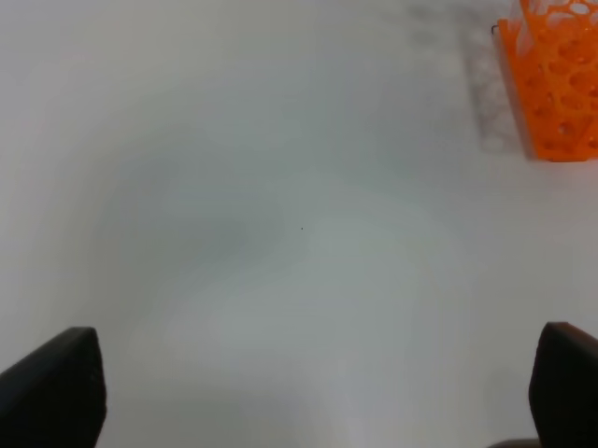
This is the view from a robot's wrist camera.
Depth reading at the point at column 291, row 37? No need to be exact. -> 22 inches.
Depth reading at the point at column 508, row 28? No need to be exact. -> 21 inches.
Depth reading at the point at column 407, row 176? No need to be exact. -> 18 inches.
Depth reading at the point at column 256, row 114? No need to be exact. -> 20 inches.
Depth reading at the point at column 310, row 281? No need to be exact. -> 16 inches.
Depth reading at the point at column 562, row 55? No need to be exact. -> 18 inches.
